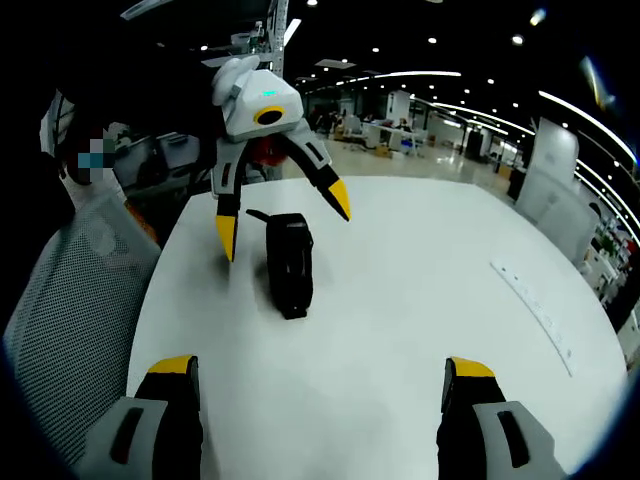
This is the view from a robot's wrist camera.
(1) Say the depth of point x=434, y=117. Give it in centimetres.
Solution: It's about 420.1 cm away.
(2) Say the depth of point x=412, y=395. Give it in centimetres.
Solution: It's about 14.8 cm away.
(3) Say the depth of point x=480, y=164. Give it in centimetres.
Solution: It's about 393.6 cm away.
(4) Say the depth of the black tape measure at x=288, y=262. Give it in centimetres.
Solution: It's about 20.0 cm away.
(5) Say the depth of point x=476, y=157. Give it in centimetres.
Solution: It's about 401.8 cm away.
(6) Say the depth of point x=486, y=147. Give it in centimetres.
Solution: It's about 367.5 cm away.
